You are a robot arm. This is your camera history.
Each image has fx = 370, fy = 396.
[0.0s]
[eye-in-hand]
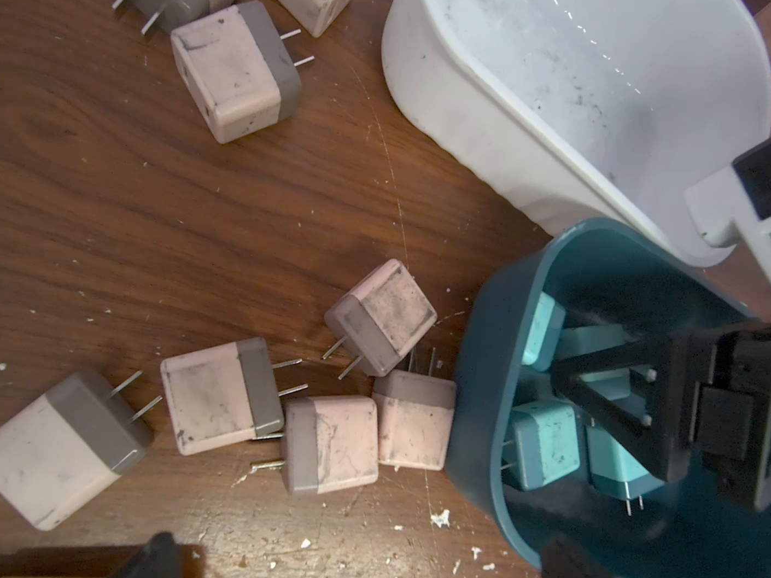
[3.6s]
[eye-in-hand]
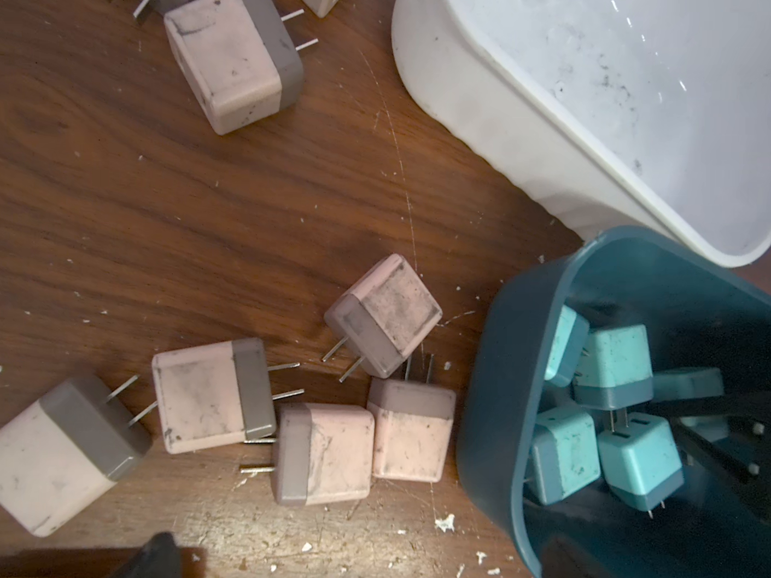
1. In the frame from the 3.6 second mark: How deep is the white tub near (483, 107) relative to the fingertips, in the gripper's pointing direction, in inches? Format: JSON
{"answer_in": 5.3}
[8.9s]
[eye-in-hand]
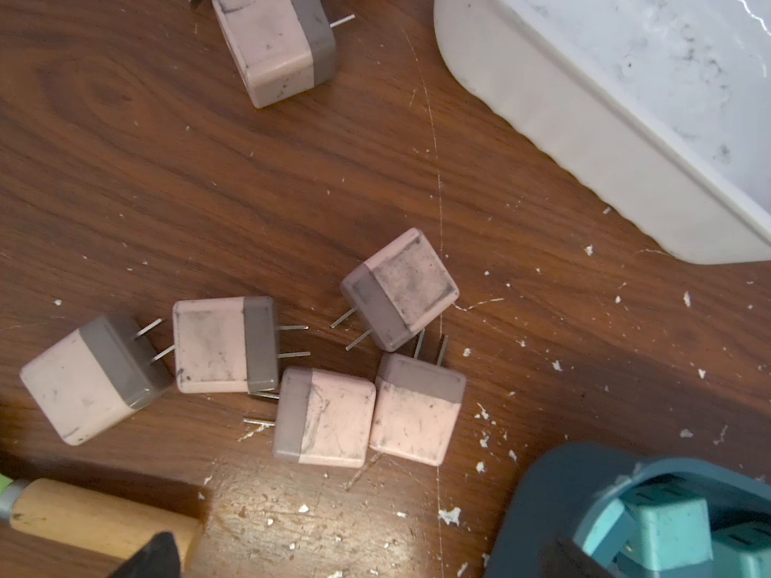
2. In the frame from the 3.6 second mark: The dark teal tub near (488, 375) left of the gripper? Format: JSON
{"answer": false}
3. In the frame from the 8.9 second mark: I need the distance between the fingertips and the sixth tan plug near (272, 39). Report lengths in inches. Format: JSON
{"answer_in": 7.2}
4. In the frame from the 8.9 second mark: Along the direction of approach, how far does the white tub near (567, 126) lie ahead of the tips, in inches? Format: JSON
{"answer_in": 5.1}
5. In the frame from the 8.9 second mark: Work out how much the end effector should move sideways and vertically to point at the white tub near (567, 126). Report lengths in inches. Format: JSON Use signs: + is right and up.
{"right_in": 3.9, "up_in": 3.5}
